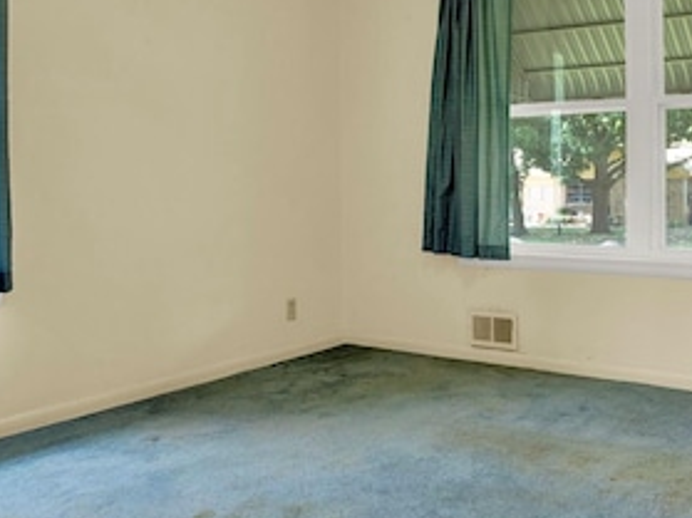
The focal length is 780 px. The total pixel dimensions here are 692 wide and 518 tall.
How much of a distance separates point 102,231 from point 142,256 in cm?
26

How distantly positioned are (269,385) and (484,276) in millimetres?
1392

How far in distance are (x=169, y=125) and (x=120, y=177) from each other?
1.32ft

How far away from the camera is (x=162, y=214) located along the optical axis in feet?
13.5

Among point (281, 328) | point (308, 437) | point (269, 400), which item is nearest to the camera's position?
point (308, 437)

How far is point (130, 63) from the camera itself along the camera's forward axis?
3.90 meters

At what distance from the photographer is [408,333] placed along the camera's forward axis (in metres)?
4.96

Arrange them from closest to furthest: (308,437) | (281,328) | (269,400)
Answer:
1. (308,437)
2. (269,400)
3. (281,328)

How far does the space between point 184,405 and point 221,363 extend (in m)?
0.56

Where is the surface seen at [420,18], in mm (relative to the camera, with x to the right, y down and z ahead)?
(471, -1501, 4733)

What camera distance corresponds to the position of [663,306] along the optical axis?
12.9ft

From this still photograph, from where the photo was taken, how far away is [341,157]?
5167mm

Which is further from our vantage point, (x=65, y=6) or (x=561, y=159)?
(x=561, y=159)

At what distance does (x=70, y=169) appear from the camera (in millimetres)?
3717

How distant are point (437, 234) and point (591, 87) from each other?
1222 millimetres

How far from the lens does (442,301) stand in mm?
4784

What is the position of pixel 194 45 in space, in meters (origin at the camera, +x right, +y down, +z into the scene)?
(-0.79, -1.14, 4.19)

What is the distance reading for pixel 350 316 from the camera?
522 centimetres

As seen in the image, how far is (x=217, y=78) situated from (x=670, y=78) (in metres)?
2.44

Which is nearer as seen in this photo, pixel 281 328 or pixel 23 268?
pixel 23 268

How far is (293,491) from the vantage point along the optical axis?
279 centimetres

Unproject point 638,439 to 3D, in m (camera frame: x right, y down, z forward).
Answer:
(1.23, 0.75, 3.18)

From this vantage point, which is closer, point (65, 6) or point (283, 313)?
point (65, 6)
